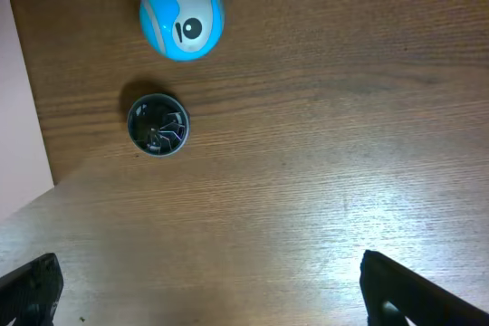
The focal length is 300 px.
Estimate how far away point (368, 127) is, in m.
0.255
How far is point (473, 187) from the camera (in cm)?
26.4
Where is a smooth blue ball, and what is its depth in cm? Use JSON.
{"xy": [182, 23], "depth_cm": 18.8}
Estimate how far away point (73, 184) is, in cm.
29.1
